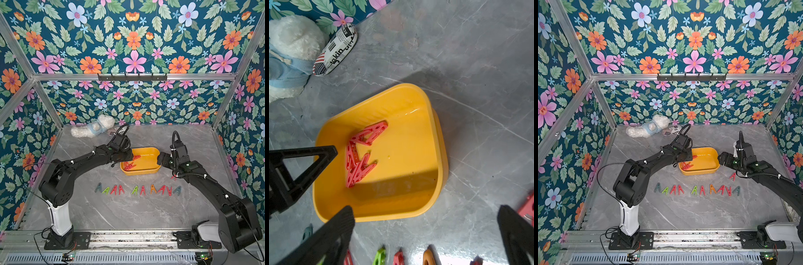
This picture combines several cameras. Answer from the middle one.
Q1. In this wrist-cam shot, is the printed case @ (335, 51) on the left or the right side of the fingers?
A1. left

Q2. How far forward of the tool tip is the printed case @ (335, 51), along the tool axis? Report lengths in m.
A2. 0.347m

